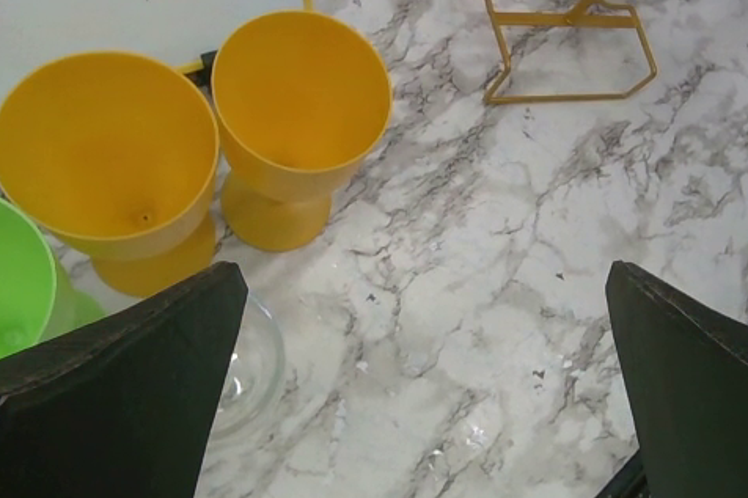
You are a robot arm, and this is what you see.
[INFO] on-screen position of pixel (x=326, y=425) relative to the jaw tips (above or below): Below.
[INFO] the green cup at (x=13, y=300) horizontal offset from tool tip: Left: 208 mm.
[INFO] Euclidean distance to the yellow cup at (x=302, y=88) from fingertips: 223 mm.
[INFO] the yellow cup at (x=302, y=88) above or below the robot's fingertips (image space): Above.
